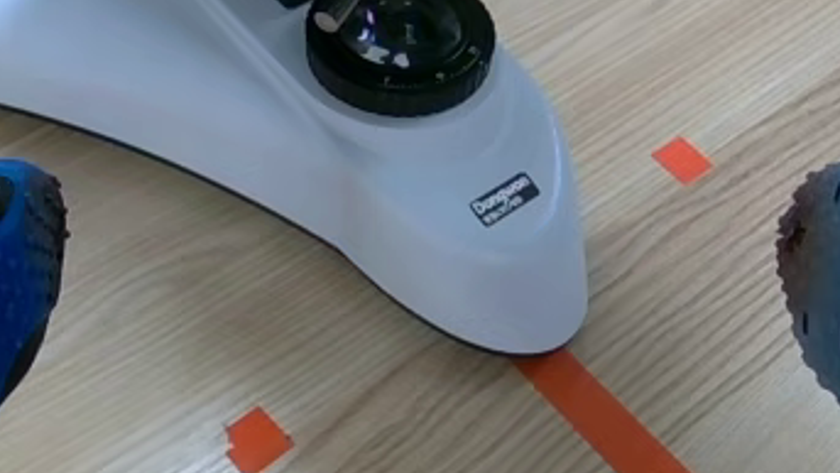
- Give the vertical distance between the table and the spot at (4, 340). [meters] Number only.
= 0.212
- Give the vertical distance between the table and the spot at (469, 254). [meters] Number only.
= 0.050
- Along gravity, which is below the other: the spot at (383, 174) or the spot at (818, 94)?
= spot at (818, 94)
